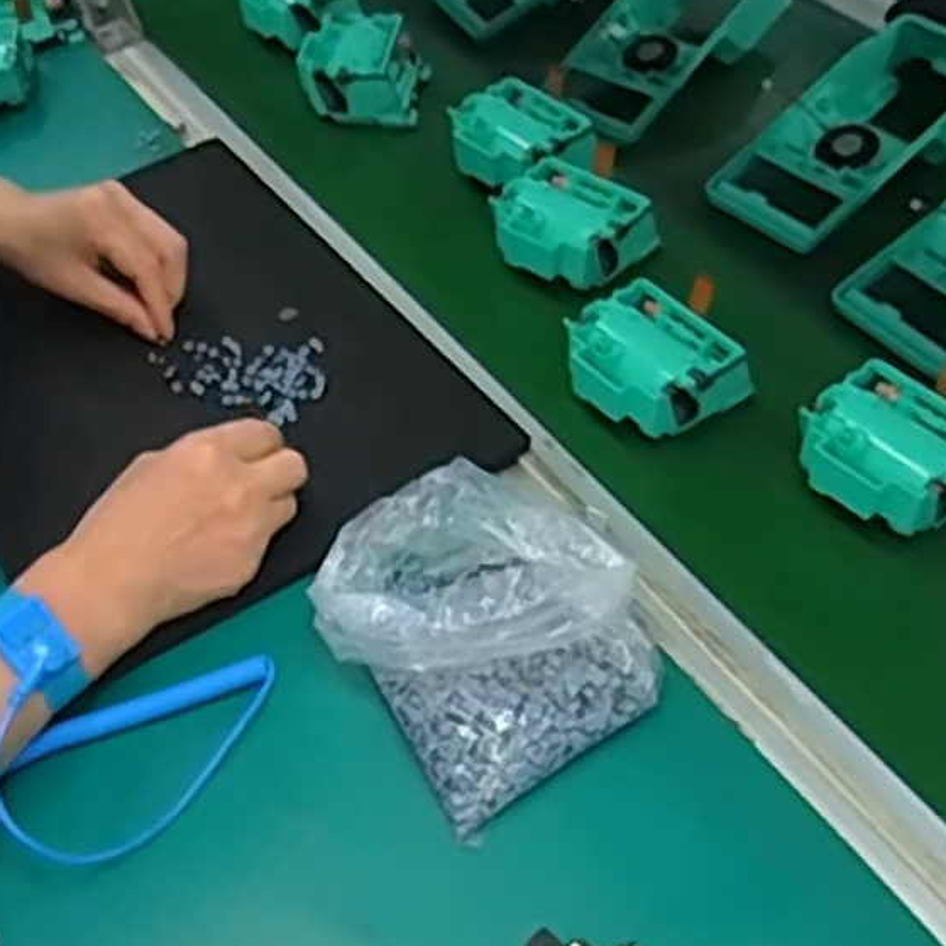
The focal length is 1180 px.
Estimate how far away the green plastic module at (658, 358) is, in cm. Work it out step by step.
Edges: (586, 304), (733, 408)
Physical size ≈ 9.1 cm
Size in pixels = √((733 - 586)² + (408 - 304)²) = 180 px
Depth = focal length · physical size / size in pixels = 1180 · 9.1 / 180 = 59.7 cm
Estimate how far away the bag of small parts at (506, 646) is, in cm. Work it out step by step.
Edges: (398, 489), (582, 754)
Physical size ≈ 13.5 cm
Size in pixels = √((582 - 398)² + (754 - 489)²) = 323 px
Depth = focal length · physical size / size in pixels = 1180 · 13.5 / 323 = 49.3 cm
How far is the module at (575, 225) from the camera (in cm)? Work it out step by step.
Edges: (494, 226), (657, 226)
Physical size ≈ 9.2 cm
Size in pixels = 657 - 494 = 163 px
Depth = focal length · physical size / size in pixels = 1180 · 9.2 / 163 = 66.6 cm
